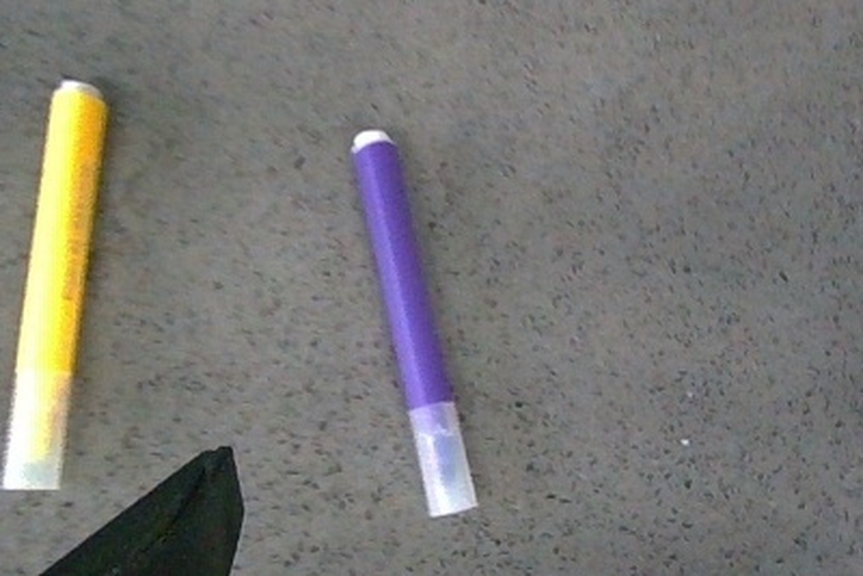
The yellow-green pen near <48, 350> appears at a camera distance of 25.7 cm.
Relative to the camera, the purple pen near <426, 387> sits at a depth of 27.5 cm.
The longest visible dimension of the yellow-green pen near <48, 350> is 12.8 cm.
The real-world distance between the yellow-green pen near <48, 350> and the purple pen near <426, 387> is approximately 11.4 cm.
